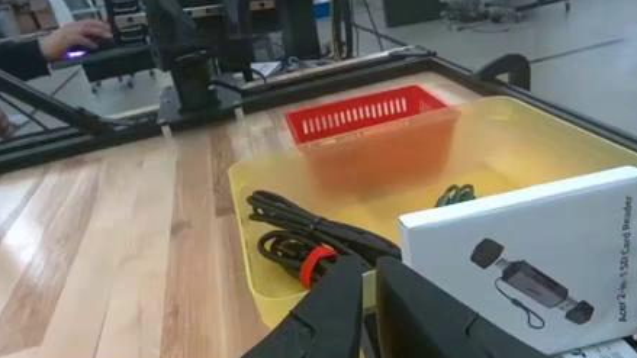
<question>The white printed carton at (533,270) and the surface at (73,131): which of them is farther from the lens?</question>
<answer>Looking at the white printed carton at (533,270) and the surface at (73,131), the one further back is the surface at (73,131).</answer>
<question>Where along the depth axis is the surface at (559,131), counting from the camera?</question>
<answer>By my estimate, the surface at (559,131) is 14.3 inches from the camera.</answer>
<question>Estimate the extra distance from the camera to the surface at (97,45) compared with the surface at (227,270).</question>
<answer>Relative to the surface at (227,270), the surface at (97,45) is further back by 26.0 inches.</answer>
<question>I'd like the distance from the camera to the surface at (636,71).</question>
<answer>The surface at (636,71) is at a depth of 111.9 inches.</answer>
<question>Which of the surface at (147,210) and the surface at (427,81) is at the front, depth-wise?</question>
<answer>In the comparison between the surface at (147,210) and the surface at (427,81), the closer to the camera is the surface at (147,210).</answer>
